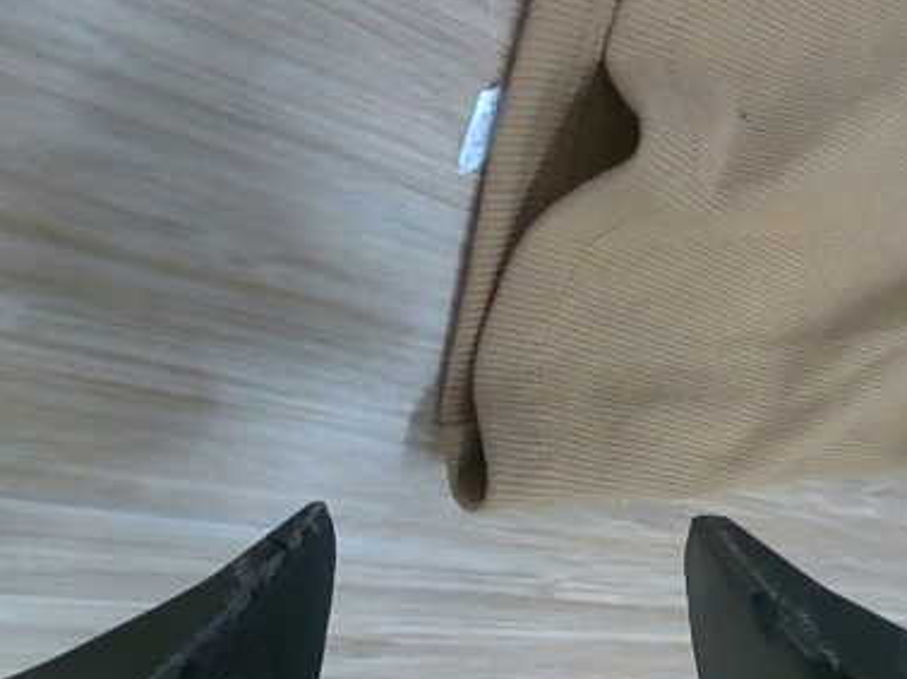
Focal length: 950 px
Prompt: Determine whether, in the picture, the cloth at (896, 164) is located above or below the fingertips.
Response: Above.

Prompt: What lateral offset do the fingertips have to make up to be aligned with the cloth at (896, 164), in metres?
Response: Right by 0.094 metres.

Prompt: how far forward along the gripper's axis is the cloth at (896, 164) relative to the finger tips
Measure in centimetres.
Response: 11.4 centimetres.

